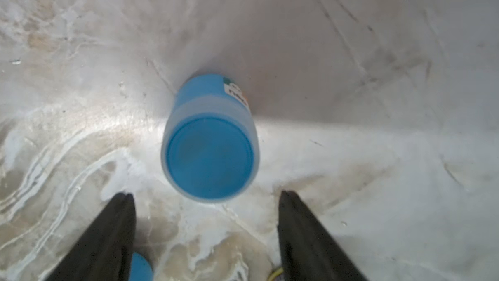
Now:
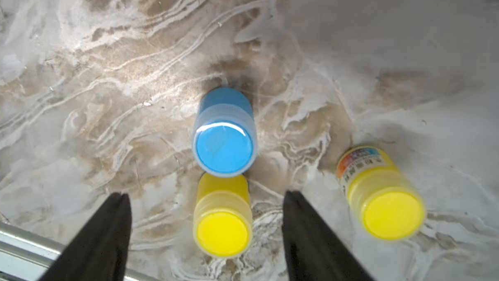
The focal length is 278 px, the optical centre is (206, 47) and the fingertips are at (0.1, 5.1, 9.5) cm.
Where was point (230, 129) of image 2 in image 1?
out of view
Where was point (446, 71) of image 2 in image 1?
[346, 166]
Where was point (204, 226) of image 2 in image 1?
out of view
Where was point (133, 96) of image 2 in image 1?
[19, 280]
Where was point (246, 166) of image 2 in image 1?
out of view
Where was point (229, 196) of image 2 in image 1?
out of view
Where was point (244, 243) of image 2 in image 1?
out of view
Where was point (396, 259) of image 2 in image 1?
out of view
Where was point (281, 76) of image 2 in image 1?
[166, 220]
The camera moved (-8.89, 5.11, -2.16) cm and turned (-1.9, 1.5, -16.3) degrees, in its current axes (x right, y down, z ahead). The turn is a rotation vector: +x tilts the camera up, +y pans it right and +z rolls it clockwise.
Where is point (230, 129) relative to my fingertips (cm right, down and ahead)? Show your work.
Match in image 1: out of view, so can't triangulate
Depth by eye ≈ 13.7 cm
Right of the camera ≈ 1.2 cm
Down from the camera ≈ 3.8 cm
Offset = (right, down, depth) − fingertips = (1.2, 3.8, 13.7) − (0.1, 5.1, 9.5) = (1.1, -1.3, 4.2) cm
Between the fingers? no
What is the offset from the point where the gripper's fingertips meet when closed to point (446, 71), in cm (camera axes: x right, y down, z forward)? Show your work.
Match in image 1: (346, 166)
Lens distortion: small
With the camera's turn undone = (346, 166) rotated by (1.9, -1.5, 16.3) degrees = (299, 187)
Parallax in x = 299 − 446 = -147 px
Pixels from centre = 299 − 206 = 93 px
Depth = (focal length × move right − pixels from centre × move ahead) / parallax = (278 × (-8.89) − 93 × (-2.16)) / (-147) = (-2471.42 − (-200.88)) / (-147) = -2270.54 / (-147) = 15.4 cm
Right of the camera ≈ 13.4 cm
Down from the camera ≈ 1.2 cm
Offset = (right, down, depth) − fingertips = (13.4, 1.2, 15.4) − (0.1, 5.1, 9.5) = (13.3, -3.9, 5.9) cm
Between the fingers? no
